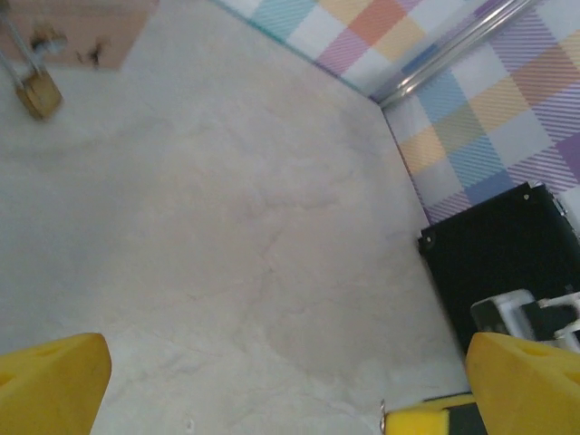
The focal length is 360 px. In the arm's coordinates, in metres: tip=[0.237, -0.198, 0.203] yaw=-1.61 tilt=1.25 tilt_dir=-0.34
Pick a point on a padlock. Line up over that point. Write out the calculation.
Padlock: pixel (39, 94)
Going straight down, the gripper lands at: (67, 434)
Offset right in the image ≈ -0.101 m
Offset up in the image ≈ 0.201 m
Image right, in the arm's axes = (cos(yaw), sin(yaw)) = (cos(-1.61), sin(-1.61)) = (-0.039, -0.999)
Image up, in the arm's axes = (-sin(yaw), cos(yaw)) = (0.999, -0.039)
Move = offset right · image right + offset up · image up = -0.101 · (-0.039, -0.999) + 0.201 · (0.999, -0.039) = (0.205, 0.093) m
Target = tip + move = (0.237, -0.198) + (0.205, 0.093) = (0.442, -0.105) m
Length of the move = √(0.205² + 0.093²) = 0.225 m
Already lined up (within 0.02 m)? 0.225 ≥ 0.02, so no
